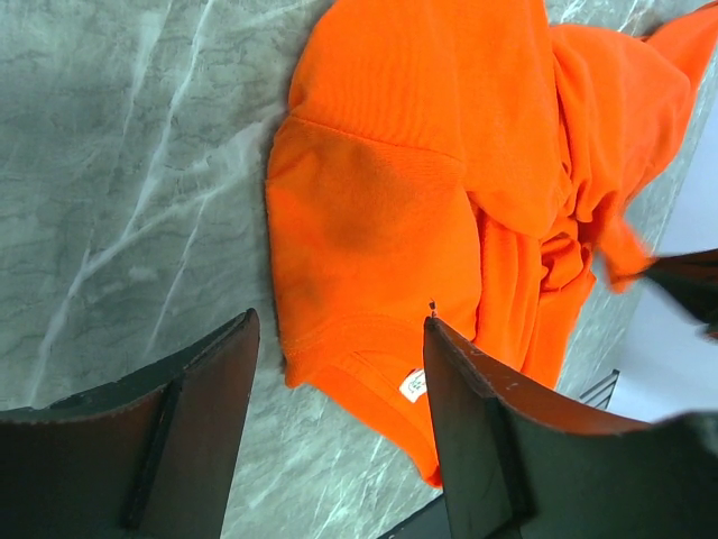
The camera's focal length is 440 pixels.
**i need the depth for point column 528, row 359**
Somewhere near 0.341 meters.

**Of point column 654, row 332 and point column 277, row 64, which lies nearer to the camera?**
That would be point column 277, row 64.

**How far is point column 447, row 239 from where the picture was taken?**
The camera is 0.185 meters from point column 447, row 239.

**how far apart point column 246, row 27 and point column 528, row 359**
About 0.301 meters, straight-line.

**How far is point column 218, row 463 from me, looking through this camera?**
0.110 meters from the camera.

